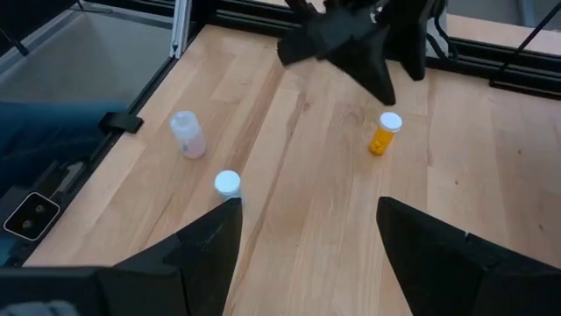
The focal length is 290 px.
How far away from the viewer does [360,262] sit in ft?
1.01

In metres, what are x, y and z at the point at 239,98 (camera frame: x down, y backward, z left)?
(-0.094, -0.440, 0.065)

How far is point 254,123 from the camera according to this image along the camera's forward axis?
16.26 inches

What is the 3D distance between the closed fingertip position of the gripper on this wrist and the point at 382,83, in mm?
168

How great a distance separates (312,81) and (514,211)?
0.33 m

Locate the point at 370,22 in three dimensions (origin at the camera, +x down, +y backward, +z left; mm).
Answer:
(-97, -198, -63)

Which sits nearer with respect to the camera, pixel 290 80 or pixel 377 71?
pixel 377 71

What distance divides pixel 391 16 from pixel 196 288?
0.901ft

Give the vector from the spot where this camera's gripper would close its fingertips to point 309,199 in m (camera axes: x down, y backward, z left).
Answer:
(0.031, -0.240, -0.024)

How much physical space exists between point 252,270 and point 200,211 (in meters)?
0.09

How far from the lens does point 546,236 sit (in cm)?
32.8

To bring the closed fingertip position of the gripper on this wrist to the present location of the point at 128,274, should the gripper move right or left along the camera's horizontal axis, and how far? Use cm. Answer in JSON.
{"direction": "left", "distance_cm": 3.3}

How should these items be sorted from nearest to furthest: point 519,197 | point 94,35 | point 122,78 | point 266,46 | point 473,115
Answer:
point 519,197, point 473,115, point 266,46, point 122,78, point 94,35

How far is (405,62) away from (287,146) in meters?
0.18

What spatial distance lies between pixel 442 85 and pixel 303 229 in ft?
1.12

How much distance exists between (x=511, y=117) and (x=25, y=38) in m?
2.54

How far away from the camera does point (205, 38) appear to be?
1.710 feet

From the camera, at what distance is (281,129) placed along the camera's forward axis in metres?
0.41

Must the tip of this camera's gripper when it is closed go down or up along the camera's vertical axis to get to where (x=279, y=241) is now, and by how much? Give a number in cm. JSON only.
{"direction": "down", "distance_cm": 7.4}

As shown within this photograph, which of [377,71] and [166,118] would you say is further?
[166,118]

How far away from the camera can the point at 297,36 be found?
192mm

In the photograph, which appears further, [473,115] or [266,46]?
[266,46]

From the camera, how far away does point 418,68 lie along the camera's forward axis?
0.27m

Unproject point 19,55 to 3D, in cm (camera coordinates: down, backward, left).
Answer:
(-66.0, -178.6, 166.8)

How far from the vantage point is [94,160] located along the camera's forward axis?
373mm

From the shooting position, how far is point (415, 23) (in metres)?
0.25

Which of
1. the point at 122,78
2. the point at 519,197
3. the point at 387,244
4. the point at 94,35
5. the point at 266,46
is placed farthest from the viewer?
the point at 94,35
